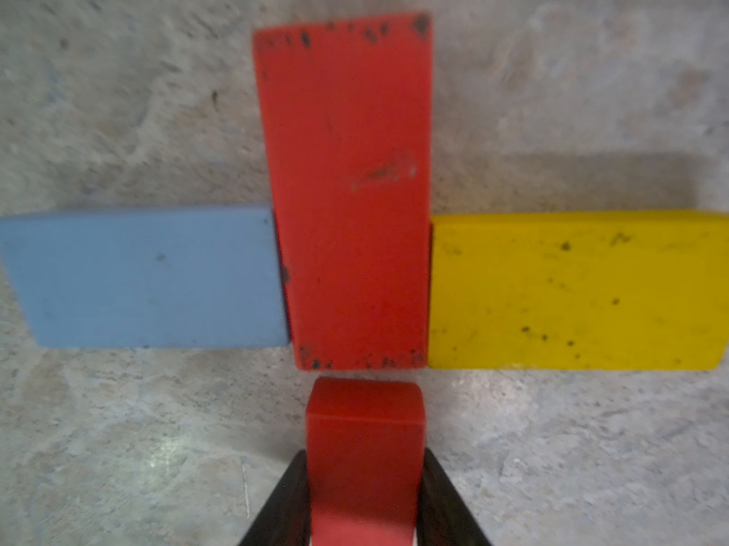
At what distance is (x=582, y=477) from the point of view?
87mm

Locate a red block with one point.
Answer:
(365, 425)

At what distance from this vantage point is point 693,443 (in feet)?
0.267

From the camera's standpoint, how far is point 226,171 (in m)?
0.069

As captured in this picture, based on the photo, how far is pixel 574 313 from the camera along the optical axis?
6.1cm

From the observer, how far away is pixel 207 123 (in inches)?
2.62

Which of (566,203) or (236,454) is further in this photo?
(236,454)

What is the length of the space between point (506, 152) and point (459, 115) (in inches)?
0.48

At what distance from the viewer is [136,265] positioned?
63 millimetres

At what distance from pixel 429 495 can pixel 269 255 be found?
6.4 cm

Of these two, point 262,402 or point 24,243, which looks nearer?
point 24,243

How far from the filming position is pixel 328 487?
0.078 metres

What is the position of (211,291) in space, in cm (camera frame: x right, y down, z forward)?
(-3.2, 0.4, 6.4)

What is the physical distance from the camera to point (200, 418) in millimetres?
90

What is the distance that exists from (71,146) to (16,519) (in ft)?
0.449

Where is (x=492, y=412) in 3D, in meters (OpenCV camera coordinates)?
(0.035, 0.036, 0.083)

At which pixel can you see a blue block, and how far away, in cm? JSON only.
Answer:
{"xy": [139, 279], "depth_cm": 6.4}

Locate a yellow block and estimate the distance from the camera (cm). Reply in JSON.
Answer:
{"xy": [593, 292], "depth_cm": 6.0}

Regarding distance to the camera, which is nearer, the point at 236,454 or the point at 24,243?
the point at 24,243

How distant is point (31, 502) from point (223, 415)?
0.089m
